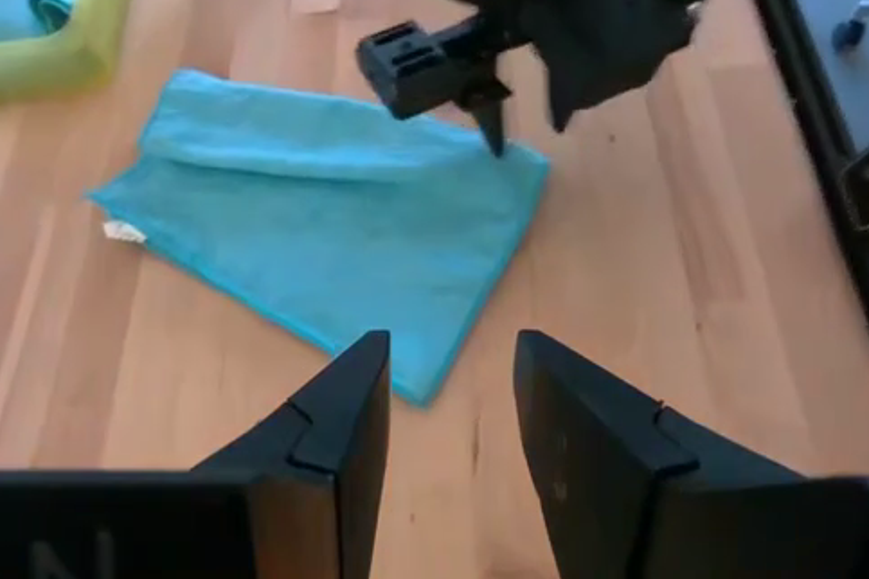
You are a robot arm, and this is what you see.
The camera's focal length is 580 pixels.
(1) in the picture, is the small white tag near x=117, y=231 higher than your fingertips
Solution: Yes.
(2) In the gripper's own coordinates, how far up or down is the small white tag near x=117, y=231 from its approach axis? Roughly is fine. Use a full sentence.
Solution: The up/down offset of the small white tag near x=117, y=231 from the tool axis, in the end effector's frame, is 3 in down.
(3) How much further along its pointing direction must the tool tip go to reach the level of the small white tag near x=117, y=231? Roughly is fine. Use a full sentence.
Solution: Only counting the approach direction, the small white tag near x=117, y=231 is forward of the fingertip plane by 13 in.
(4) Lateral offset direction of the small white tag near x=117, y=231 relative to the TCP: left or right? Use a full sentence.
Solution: The side of the gripper that the small white tag near x=117, y=231 is on is the left.
